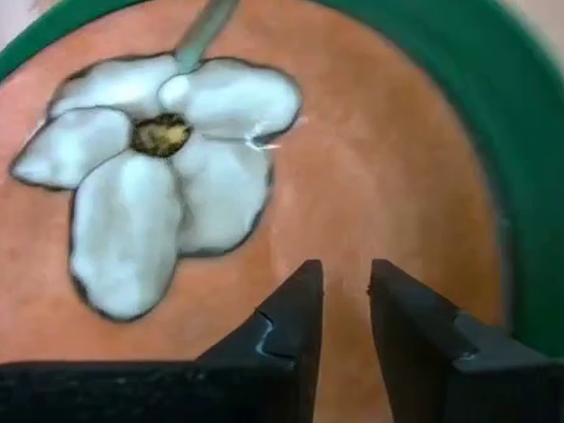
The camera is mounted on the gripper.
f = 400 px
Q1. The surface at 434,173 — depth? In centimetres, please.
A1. 13.5cm

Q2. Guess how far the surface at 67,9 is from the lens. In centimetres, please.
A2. 20.0cm

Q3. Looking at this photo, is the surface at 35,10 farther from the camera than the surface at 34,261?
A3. yes

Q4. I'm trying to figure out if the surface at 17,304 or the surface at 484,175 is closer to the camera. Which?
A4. the surface at 484,175

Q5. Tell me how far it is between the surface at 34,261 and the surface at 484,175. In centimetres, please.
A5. 17.7cm

